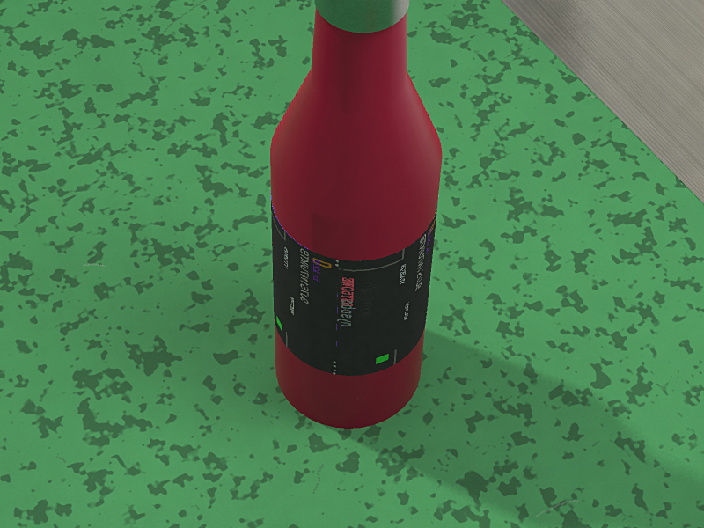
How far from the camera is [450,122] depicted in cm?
79.8

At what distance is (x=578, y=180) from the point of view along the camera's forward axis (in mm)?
780

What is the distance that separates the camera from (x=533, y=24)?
4.725ft

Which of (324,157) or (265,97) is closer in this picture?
(324,157)

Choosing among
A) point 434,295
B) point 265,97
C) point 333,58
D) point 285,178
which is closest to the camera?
point 333,58

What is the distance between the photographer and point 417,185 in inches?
23.33

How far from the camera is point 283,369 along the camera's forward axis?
0.69 meters

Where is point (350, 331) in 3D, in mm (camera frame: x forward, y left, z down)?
(645, 0, 25)

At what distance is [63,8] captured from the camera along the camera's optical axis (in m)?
0.83

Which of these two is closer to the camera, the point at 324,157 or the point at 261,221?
the point at 324,157

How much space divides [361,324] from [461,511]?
93mm

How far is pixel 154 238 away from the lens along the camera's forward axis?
0.76 metres

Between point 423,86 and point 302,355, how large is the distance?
190 mm

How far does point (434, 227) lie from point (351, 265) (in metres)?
0.04

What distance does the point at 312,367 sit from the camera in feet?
2.21

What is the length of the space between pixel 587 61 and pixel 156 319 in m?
0.74

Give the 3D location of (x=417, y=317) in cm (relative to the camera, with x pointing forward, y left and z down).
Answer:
(66.2, -2.5, 2.0)

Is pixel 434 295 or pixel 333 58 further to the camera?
pixel 434 295

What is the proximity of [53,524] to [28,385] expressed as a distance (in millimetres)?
64

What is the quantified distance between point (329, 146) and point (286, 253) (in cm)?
6.3

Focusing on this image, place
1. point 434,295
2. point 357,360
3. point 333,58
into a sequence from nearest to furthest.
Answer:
point 333,58
point 357,360
point 434,295

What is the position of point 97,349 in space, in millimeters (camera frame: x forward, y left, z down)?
(722, 105, 35)

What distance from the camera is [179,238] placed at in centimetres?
75.6
